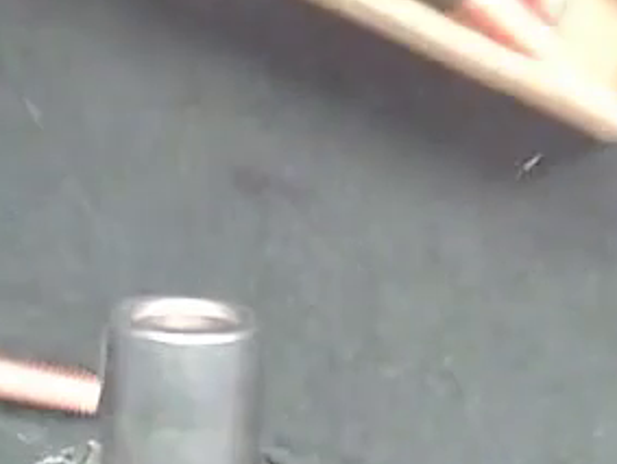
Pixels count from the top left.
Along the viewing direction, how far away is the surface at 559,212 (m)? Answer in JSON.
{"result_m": 0.22}
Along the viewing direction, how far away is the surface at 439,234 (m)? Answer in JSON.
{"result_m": 0.22}
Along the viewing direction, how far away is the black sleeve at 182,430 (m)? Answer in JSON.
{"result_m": 0.11}
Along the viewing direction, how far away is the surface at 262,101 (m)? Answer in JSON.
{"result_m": 0.22}
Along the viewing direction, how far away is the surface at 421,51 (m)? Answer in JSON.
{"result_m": 0.22}
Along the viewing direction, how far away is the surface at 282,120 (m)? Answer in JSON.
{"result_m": 0.22}
